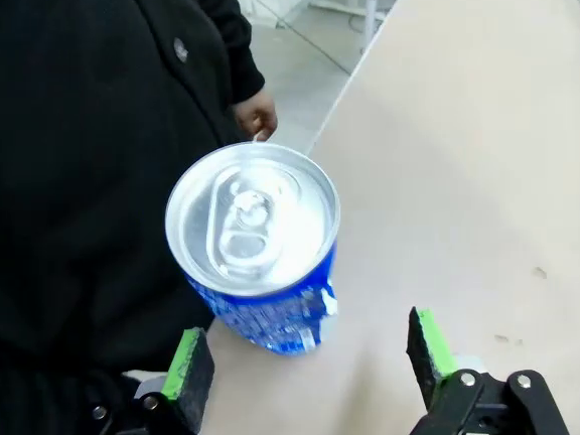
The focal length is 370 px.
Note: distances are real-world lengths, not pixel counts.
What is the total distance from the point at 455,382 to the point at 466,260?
154 millimetres

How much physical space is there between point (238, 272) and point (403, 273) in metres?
0.153

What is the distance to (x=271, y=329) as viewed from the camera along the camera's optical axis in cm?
13.8

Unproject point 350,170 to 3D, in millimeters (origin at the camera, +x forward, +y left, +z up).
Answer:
(261, -44, 34)

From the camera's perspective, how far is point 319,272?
0.103m

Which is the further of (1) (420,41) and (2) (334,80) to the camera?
(2) (334,80)

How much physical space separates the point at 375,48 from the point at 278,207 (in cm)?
28.8

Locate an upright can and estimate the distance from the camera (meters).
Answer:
(254, 248), 0.100 meters

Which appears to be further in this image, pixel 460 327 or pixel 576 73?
pixel 576 73

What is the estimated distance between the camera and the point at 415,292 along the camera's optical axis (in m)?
0.216

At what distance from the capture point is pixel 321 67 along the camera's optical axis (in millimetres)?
1596

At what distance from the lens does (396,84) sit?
0.301m

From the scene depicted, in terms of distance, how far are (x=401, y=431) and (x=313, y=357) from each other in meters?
0.069

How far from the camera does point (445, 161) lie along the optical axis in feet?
0.852

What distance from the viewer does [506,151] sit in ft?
0.858

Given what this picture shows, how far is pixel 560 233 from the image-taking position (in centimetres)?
22.5

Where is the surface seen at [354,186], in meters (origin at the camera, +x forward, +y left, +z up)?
(0.255, -0.046, 0.022)

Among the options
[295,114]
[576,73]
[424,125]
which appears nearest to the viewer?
[424,125]
